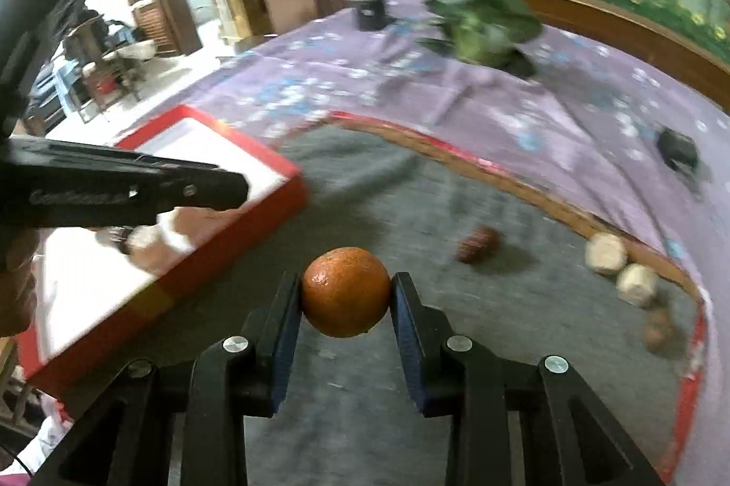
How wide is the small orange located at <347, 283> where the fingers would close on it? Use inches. Approximately 1.2 in.
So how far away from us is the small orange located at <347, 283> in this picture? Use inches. Approximately 4.2 in.
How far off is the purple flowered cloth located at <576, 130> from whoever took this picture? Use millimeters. Approximately 233 mm.
